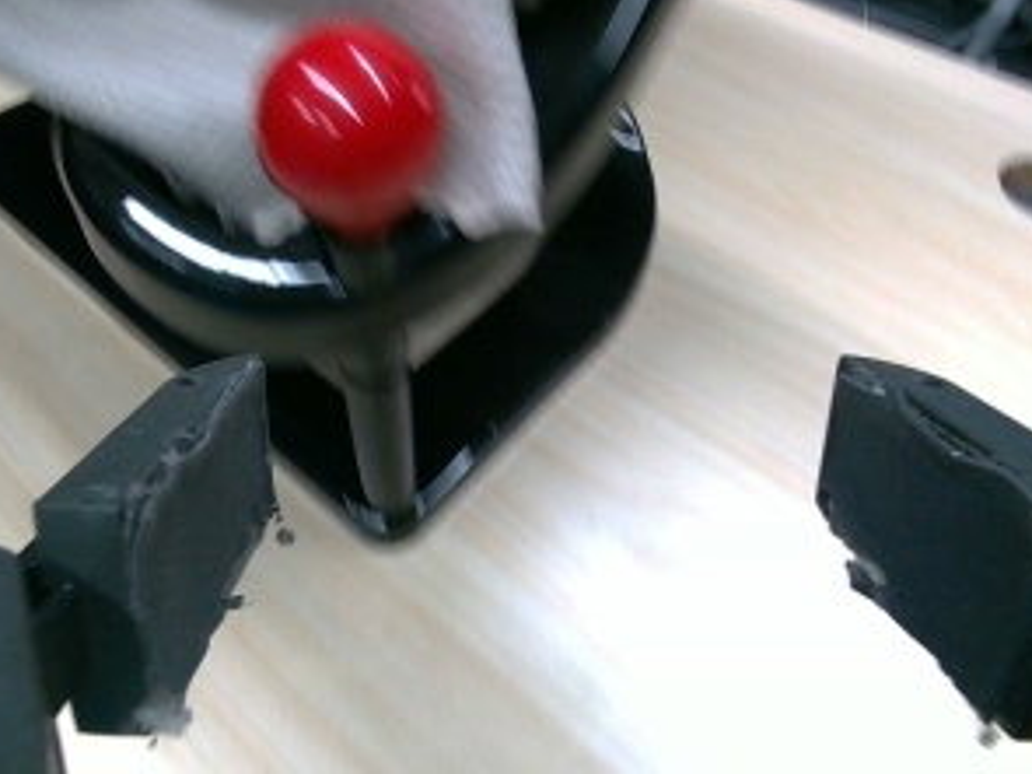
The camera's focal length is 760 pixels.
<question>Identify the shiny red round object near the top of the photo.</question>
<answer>It is a glossy red ball-shaped knob on a dark post.</answer>
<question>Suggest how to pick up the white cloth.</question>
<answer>Pinch a loose fold and lift gently.</answer>
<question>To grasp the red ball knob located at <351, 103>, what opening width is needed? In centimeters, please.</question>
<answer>2.8 cm.</answer>
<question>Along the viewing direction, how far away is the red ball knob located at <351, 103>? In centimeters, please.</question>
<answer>11.0 cm.</answer>
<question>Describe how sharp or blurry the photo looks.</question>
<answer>The photo is somewhat blurry, with soft edges on many of the objects.</answer>
